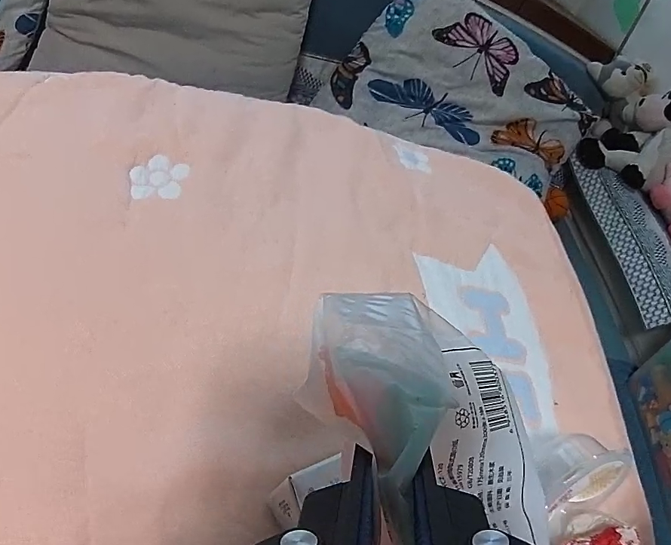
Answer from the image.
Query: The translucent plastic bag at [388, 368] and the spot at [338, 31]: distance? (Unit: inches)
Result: Roughly 39.6 in.
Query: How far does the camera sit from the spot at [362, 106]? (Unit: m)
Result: The depth is 0.942 m.
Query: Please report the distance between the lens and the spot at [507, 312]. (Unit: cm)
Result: It's roughly 31.8 cm from the lens.
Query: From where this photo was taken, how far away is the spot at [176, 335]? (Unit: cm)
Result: About 21.9 cm from the camera.
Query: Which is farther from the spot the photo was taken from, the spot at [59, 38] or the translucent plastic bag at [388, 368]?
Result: It's the spot at [59, 38].
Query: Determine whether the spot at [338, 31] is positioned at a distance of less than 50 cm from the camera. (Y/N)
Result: N
